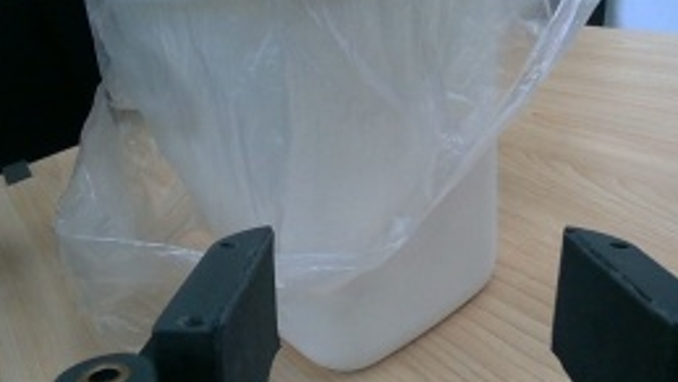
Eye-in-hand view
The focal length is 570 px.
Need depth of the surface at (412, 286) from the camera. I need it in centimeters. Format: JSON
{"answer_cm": 21.7}
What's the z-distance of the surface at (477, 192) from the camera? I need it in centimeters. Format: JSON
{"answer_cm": 22.2}
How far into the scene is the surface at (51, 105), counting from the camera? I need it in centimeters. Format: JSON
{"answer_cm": 114.4}
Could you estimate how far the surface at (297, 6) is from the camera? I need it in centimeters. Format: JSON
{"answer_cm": 15.0}
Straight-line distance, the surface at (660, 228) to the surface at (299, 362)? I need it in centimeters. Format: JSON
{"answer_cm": 18.5}
